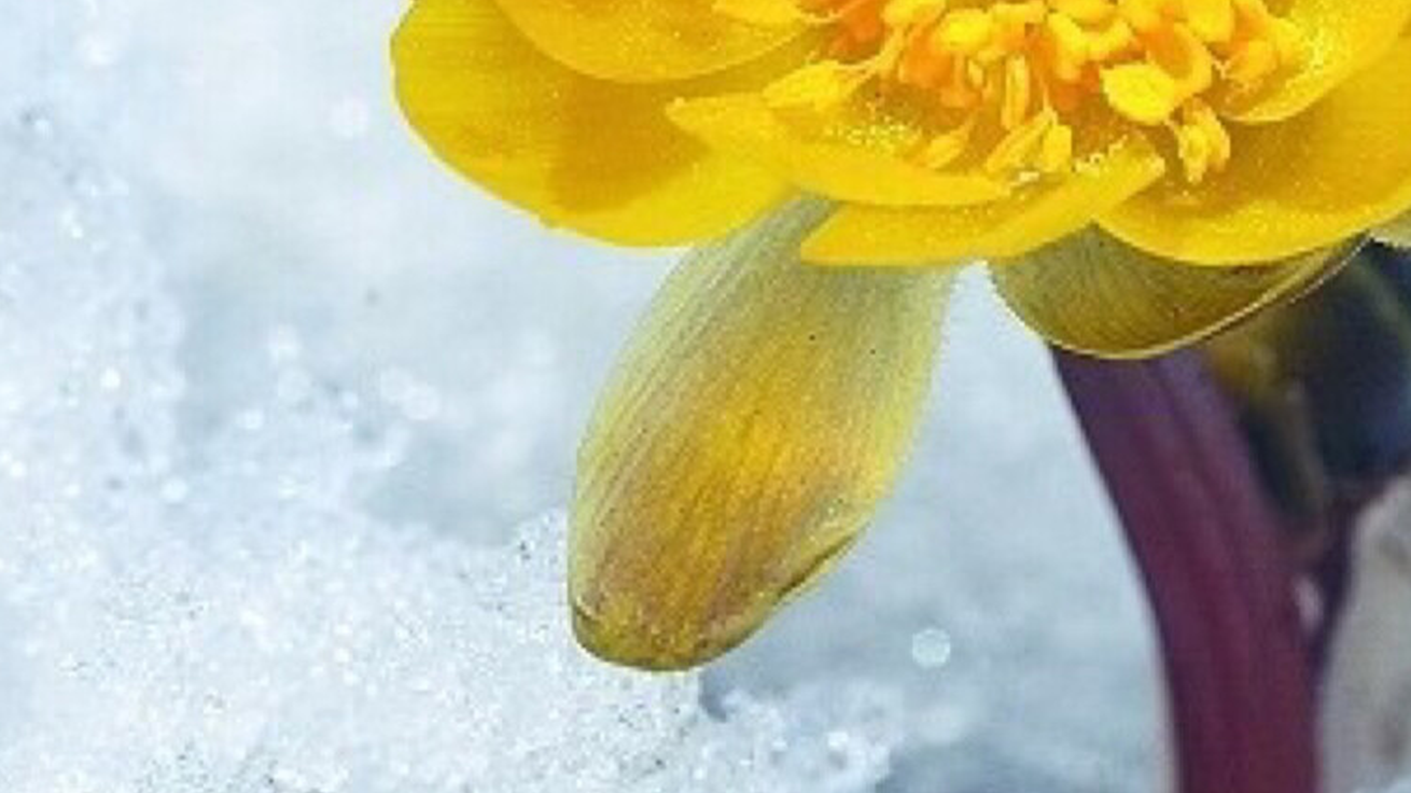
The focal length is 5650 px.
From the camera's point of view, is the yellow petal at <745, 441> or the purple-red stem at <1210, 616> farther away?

Between the purple-red stem at <1210, 616> and the yellow petal at <745, 441>, the one lying at greater depth is the purple-red stem.

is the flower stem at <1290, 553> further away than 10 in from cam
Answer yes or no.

No.

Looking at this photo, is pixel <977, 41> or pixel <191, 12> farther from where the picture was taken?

Between pixel <977, 41> and pixel <191, 12>, the one lying at greater depth is pixel <191, 12>.

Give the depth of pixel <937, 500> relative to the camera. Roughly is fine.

Looking through the camera, pixel <937, 500> is about 8 in away.

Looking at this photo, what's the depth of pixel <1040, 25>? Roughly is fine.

Measured from the camera, pixel <1040, 25> is 6 in away.

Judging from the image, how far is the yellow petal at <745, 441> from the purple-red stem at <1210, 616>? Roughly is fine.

The real-world distance between the yellow petal at <745, 441> and the purple-red stem at <1210, 616> is approximately 1 in.

